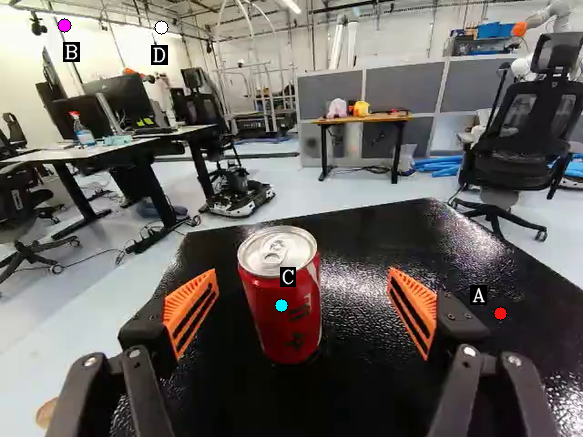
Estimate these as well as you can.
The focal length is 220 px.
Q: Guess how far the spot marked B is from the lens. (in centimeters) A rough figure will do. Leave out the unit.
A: 441
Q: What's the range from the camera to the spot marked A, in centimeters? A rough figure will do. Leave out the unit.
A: 21
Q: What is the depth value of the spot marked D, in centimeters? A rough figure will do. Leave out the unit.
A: 607
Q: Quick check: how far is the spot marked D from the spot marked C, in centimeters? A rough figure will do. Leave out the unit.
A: 921
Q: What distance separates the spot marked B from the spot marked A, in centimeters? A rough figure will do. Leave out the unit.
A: 824
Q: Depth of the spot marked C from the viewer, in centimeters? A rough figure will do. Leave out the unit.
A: 15
